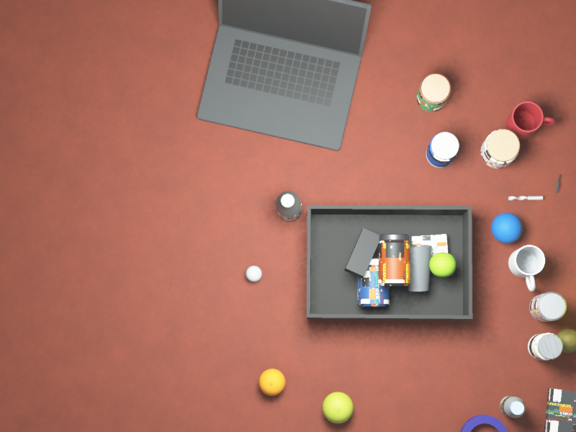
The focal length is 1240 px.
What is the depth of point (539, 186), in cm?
298.4
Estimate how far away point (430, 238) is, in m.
2.947
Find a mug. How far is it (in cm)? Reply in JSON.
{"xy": [527, 119], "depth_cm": 299.9}
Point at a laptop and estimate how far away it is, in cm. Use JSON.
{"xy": [286, 68], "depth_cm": 302.0}
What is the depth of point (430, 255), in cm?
289.4
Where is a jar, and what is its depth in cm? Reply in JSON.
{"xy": [372, 289], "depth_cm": 289.0}
